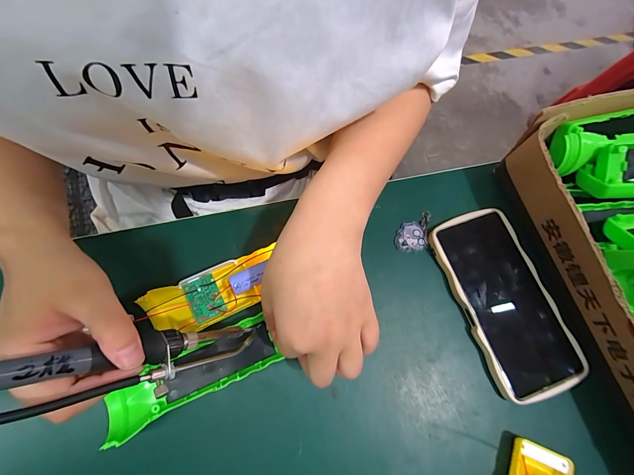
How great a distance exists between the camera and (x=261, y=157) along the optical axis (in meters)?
0.209

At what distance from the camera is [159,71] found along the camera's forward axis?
14.7 centimetres

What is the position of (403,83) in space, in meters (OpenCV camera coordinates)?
(0.054, -0.096, 0.195)

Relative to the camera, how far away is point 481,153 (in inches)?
46.43

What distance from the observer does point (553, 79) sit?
1.319 meters

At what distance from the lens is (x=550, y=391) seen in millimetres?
267

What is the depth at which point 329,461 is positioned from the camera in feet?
0.862

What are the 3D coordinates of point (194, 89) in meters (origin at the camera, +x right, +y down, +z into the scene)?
(-0.061, -0.073, 0.155)

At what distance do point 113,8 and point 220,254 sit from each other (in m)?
0.204

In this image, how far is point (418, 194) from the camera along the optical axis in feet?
1.080

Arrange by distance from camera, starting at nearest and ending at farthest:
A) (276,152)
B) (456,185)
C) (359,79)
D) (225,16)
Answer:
(225,16), (359,79), (276,152), (456,185)

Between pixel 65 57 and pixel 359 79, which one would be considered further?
pixel 359 79

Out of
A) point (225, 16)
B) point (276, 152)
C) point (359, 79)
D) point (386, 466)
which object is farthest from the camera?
point (386, 466)

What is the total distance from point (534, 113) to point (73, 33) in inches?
62.27

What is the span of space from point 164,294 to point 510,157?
34.5 cm

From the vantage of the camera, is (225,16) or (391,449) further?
(391,449)

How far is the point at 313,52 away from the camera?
15.9 cm

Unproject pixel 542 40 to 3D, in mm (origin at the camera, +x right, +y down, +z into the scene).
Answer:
(997, -872, 1379)

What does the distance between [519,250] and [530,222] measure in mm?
28

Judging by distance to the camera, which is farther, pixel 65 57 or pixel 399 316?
pixel 399 316

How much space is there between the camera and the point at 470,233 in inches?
12.11

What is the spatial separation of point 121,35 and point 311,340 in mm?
186
